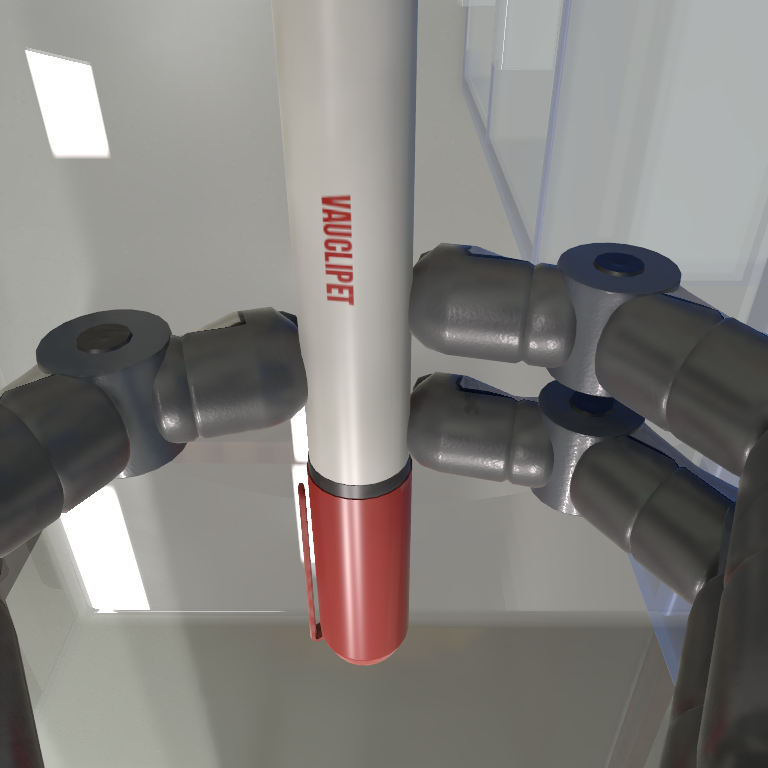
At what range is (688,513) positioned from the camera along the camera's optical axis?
0.092 m

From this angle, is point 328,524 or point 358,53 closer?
point 358,53

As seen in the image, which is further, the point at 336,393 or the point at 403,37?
the point at 336,393

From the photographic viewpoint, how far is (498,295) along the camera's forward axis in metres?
0.096

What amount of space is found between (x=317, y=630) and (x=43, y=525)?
0.069m

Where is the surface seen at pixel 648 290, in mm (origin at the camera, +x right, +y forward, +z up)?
(33, 90, 12)

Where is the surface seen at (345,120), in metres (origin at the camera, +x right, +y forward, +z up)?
(-0.004, 0.082, 0.030)

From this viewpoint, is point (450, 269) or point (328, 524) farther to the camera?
point (328, 524)

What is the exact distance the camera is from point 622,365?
8.9 centimetres

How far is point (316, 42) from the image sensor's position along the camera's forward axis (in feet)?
0.256

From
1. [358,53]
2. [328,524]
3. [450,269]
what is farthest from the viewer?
[328,524]

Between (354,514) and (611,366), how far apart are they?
0.048 metres

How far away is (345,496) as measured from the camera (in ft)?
0.378

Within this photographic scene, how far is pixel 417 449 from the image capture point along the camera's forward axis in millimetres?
114

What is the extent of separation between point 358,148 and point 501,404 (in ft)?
0.150

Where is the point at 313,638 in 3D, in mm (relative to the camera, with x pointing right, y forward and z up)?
(-14, 144, -51)

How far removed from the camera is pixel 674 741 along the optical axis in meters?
0.071

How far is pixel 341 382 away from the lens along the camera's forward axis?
0.103 meters

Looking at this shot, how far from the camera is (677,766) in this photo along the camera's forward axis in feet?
0.223

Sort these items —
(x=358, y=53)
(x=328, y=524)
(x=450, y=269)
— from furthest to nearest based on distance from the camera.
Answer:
1. (x=328, y=524)
2. (x=450, y=269)
3. (x=358, y=53)

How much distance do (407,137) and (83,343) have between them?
0.172ft
